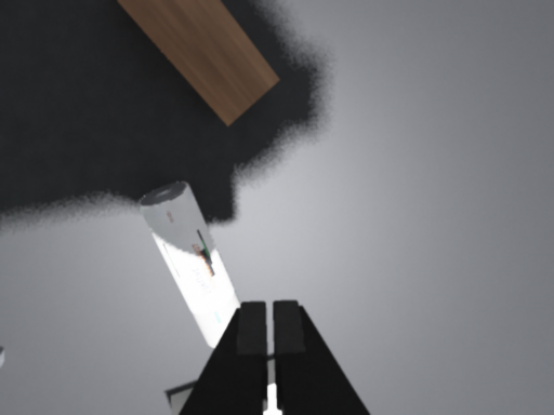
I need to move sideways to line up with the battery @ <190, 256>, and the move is 27 millimetres to the left.
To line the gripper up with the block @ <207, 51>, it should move 18 millimetres to the left and 75 millimetres up.
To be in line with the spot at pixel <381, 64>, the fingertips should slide 43 millimetres to the right.
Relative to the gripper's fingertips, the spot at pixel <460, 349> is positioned 107 millimetres to the right, 76 millimetres down and 85 millimetres forward.
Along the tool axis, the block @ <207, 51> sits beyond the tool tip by 29 millimetres.
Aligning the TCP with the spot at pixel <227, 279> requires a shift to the left.
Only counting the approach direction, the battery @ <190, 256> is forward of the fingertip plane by 29 millimetres.
